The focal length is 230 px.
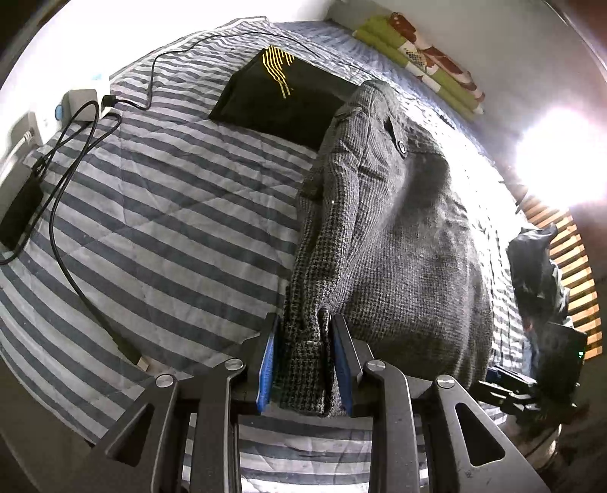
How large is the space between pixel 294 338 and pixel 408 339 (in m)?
0.101

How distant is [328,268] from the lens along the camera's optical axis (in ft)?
0.409

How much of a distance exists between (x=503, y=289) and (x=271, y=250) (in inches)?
20.68

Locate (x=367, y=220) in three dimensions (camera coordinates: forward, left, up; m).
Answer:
(0.174, -0.047, 0.030)

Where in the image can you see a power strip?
(77, 106)

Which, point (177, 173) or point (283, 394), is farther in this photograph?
point (177, 173)

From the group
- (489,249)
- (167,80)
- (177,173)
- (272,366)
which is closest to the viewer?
(272,366)

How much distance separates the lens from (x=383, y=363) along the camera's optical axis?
76 mm

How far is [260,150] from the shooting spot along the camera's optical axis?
0.795 ft

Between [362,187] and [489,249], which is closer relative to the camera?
[362,187]

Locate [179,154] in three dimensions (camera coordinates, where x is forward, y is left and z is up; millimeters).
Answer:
(202, 132, 110)

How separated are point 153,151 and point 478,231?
0.602 m

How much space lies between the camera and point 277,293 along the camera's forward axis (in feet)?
0.597

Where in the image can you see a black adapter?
(21, 212)

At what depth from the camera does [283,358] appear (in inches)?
4.21

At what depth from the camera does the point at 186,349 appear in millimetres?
139

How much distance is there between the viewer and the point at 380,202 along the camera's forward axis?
0.191 m

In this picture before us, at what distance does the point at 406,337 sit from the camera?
0.160 metres

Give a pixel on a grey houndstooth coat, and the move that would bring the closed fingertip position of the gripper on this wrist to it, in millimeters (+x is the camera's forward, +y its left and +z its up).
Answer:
[394,235], offset (68, -80, 55)

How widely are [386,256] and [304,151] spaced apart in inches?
6.65
